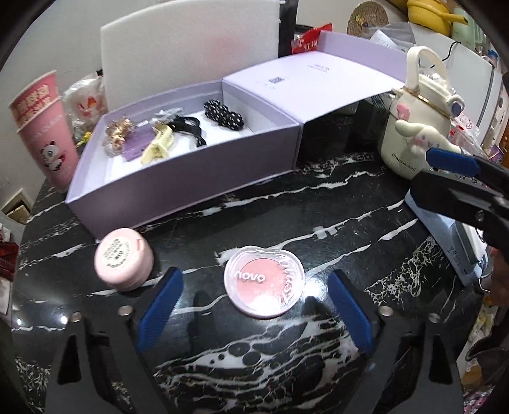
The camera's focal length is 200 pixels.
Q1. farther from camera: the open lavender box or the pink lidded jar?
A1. the open lavender box

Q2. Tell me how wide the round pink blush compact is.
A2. 54 millimetres

